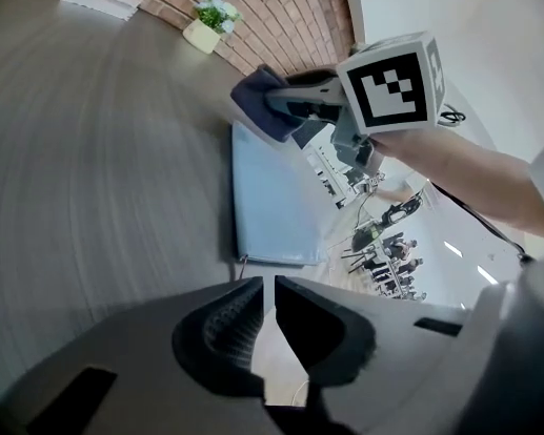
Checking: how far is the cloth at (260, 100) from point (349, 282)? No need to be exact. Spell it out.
one hundred thirty-one inches
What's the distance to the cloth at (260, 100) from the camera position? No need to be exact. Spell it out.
seven inches
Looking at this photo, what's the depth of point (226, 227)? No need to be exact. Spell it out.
five inches
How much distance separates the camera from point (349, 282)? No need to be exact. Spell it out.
one hundred eleven inches
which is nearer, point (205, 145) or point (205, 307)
point (205, 307)
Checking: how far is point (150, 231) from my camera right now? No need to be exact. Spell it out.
three inches
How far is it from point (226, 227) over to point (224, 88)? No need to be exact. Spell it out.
fourteen inches
